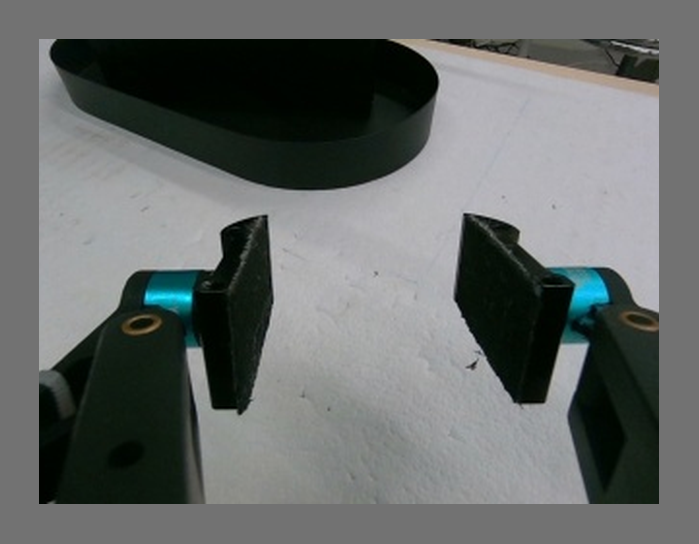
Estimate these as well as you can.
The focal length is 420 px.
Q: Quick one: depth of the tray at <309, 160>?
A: 217 millimeters.
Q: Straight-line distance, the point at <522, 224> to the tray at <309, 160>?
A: 113 millimeters.
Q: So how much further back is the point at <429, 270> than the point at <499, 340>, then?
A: 108 millimeters.
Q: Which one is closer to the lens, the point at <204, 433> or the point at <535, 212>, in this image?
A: The point at <204, 433>.
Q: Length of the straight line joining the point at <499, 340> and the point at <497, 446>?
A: 73 millimeters.
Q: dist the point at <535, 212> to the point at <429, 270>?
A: 74 millimeters.
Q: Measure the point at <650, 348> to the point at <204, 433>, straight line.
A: 129 millimeters.
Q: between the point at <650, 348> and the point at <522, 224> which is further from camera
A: The point at <522, 224>.
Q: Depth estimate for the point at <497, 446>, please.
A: 141 millimeters.
